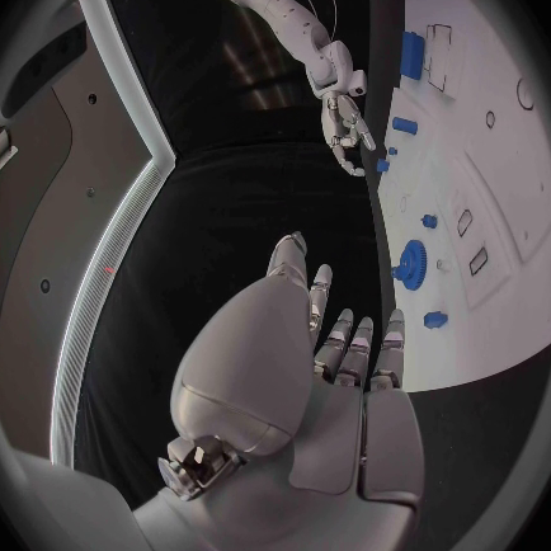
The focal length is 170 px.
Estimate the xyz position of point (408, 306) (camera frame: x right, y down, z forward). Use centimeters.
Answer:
(19.7, 3.8, 21.5)

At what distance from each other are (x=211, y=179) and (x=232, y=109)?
431mm

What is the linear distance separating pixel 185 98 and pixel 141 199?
703 millimetres

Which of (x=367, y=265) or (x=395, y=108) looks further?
(x=367, y=265)

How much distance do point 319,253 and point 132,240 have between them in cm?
125.3

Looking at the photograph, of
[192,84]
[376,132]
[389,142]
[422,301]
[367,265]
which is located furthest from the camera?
[192,84]

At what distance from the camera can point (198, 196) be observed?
996mm

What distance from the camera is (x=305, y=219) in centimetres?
73.7

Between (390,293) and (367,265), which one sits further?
(367,265)

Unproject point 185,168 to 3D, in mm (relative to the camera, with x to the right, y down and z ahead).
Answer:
(-752, -722, 1242)

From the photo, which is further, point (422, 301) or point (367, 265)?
point (367, 265)

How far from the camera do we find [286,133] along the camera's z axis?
1.030 m

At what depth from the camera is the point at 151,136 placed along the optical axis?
1023mm

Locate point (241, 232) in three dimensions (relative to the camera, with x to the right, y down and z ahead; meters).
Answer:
(-0.154, -0.156, 0.781)

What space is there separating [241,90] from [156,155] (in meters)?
0.849

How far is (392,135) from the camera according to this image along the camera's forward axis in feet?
0.757

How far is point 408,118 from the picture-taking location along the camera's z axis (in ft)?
0.568

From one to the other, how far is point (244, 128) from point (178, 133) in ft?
2.135

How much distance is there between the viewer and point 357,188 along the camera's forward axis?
2.457 ft

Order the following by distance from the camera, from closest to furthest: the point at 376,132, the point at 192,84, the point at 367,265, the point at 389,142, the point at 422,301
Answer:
1. the point at 422,301
2. the point at 389,142
3. the point at 376,132
4. the point at 367,265
5. the point at 192,84

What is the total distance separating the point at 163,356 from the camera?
0.603m

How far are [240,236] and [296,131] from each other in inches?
28.56

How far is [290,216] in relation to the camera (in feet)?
2.495
